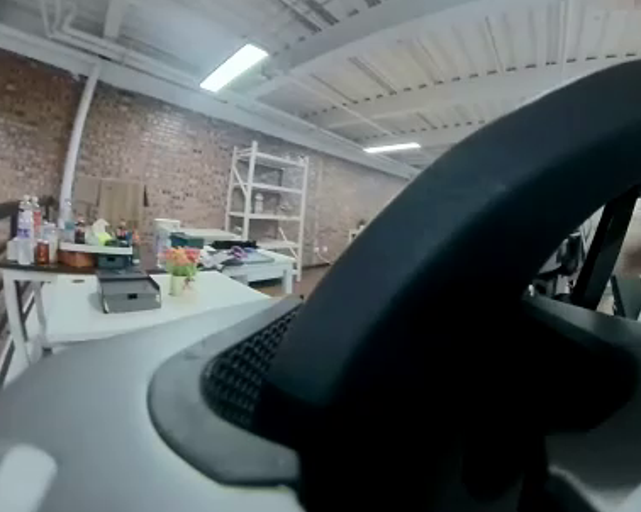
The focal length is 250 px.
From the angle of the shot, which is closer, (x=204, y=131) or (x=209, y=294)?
(x=209, y=294)

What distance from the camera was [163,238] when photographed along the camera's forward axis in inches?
72.11

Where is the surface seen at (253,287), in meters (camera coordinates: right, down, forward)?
(-0.998, 0.480, 4.071)

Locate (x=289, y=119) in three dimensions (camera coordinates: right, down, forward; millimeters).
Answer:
(-664, -2354, 4210)

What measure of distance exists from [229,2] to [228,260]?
93.29 inches

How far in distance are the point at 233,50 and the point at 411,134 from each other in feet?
12.29

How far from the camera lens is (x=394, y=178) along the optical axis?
628.8 centimetres

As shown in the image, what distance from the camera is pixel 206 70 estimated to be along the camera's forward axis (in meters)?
3.15

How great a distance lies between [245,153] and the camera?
374.2 centimetres

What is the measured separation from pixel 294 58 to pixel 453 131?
337.6 cm

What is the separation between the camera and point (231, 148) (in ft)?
12.42

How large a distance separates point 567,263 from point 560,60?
3306 mm

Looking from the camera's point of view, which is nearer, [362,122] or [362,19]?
[362,19]

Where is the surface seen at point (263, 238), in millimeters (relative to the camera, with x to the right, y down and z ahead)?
(-967, -282, 4540)

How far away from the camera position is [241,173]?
3.98 meters

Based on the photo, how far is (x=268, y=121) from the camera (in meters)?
4.05

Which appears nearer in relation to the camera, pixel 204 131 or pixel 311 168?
pixel 204 131

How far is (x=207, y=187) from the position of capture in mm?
3698

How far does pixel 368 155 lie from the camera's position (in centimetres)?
518.3

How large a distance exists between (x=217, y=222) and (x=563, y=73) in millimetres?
5077

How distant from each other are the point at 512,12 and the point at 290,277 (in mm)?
3041

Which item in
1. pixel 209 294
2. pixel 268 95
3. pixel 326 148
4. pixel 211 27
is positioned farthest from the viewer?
pixel 326 148

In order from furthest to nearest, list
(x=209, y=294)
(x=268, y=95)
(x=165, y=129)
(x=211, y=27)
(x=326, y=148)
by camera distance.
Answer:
(x=326, y=148) → (x=268, y=95) → (x=165, y=129) → (x=211, y=27) → (x=209, y=294)
